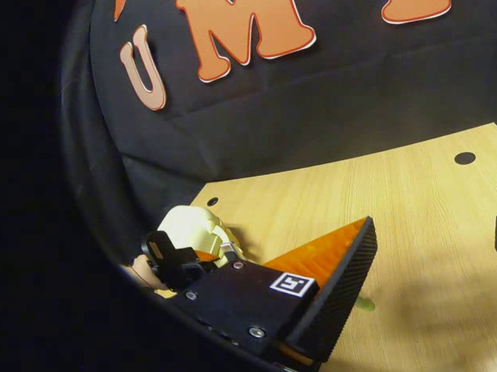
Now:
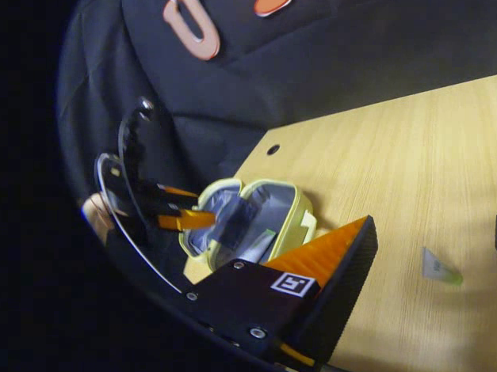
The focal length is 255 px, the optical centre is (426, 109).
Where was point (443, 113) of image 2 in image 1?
[358, 179]
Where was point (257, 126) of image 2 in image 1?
[197, 178]
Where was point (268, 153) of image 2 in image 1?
[208, 203]
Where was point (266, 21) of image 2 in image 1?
[207, 87]
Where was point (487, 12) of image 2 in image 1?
[395, 90]
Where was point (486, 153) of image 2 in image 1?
[391, 214]
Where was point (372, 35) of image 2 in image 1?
[297, 108]
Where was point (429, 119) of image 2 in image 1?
[345, 184]
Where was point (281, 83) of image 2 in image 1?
[219, 143]
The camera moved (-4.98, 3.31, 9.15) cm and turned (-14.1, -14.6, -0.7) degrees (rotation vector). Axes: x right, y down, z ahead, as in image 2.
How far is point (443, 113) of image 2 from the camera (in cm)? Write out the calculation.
In image 1: (358, 179)
Lens distortion: too large to triangulate
Depth: about 57.5 cm
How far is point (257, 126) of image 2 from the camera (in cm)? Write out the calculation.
In image 1: (197, 178)
Lens distortion: too large to triangulate
Depth: about 78.3 cm
